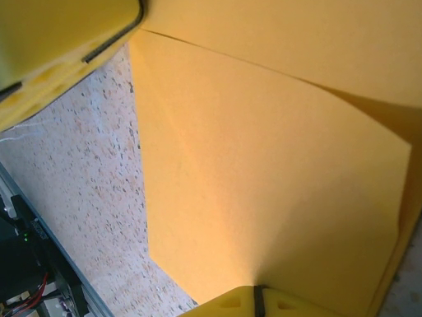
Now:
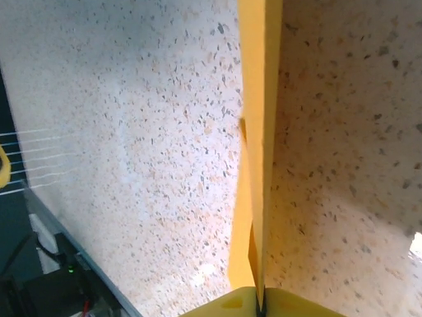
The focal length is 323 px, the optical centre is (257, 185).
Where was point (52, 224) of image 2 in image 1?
[10, 184]
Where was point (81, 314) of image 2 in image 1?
[40, 286]
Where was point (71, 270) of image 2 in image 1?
[26, 238]
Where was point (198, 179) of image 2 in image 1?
[127, 134]
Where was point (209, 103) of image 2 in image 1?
hidden
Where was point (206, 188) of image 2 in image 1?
[138, 147]
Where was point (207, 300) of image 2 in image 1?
[157, 296]
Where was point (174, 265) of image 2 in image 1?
[119, 247]
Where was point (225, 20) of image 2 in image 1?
out of view
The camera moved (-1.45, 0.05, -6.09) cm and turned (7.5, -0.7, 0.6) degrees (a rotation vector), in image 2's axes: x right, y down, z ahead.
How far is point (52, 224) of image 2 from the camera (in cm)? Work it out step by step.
Match in image 1: (10, 184)
Lens distortion: too large to triangulate
Depth by eye ≈ 51.7 cm
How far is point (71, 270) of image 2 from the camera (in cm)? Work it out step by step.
Match in image 1: (26, 238)
Lens distortion: small
Without the rotation = (26, 238) rotated by (-7.5, 0.7, -0.6) degrees = (26, 284)
Parallax in x = 26 − 71 = -45 px
Pixels from centre = 26 − 257 = -231 px
Depth = (focal length × move right − pixels from centre × move ahead) / parallax = (323 × (-1.45) − (-231) × (-6.09)) / (-45) = (-468.35 − 1406.79) / (-45) = -1875.14 / (-45) = 41.7 cm
